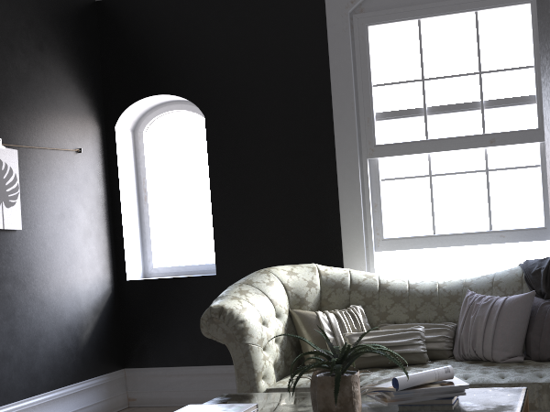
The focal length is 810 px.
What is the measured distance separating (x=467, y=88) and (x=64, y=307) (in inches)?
137

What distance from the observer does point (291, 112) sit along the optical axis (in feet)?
21.6

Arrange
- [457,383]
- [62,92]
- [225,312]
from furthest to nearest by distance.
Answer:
[62,92] → [225,312] → [457,383]

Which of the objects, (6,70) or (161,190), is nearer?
(6,70)

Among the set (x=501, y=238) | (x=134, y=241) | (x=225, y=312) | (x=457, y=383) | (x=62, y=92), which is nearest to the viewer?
(x=457, y=383)

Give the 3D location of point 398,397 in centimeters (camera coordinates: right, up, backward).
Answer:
(49, -77, -318)

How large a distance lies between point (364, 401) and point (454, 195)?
9.77 feet

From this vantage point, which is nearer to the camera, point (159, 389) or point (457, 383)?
point (457, 383)

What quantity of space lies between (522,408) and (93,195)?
4625mm

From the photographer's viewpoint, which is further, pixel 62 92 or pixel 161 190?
pixel 161 190

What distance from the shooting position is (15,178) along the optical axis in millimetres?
5945

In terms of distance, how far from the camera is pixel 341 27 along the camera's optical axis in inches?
249

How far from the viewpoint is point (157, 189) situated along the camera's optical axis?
7360 millimetres

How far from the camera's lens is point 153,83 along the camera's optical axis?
23.0ft

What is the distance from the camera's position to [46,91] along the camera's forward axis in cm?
643

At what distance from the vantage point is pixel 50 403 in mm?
6034

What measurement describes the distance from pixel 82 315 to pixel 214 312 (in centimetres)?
200

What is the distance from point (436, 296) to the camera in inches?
216

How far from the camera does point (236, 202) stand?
22.1 feet

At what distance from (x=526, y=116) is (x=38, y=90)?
3.62 metres

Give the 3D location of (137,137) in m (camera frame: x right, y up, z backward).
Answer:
(-1.20, 0.59, -7.39)

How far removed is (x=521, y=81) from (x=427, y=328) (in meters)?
1.97

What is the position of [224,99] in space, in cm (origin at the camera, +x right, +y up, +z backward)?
(-41, 86, -679)
